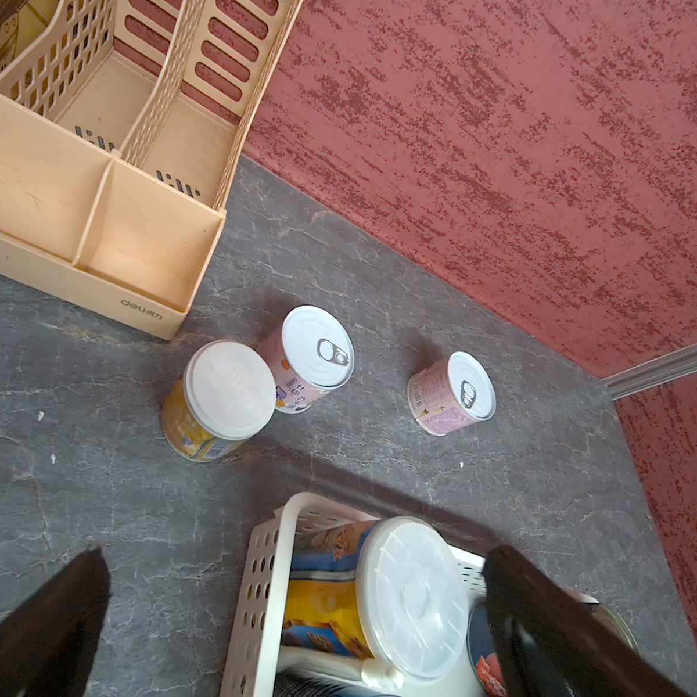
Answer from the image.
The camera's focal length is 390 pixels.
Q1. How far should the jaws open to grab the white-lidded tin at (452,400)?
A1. 9.7 cm

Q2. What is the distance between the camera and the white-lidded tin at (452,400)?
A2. About 41.5 cm from the camera.

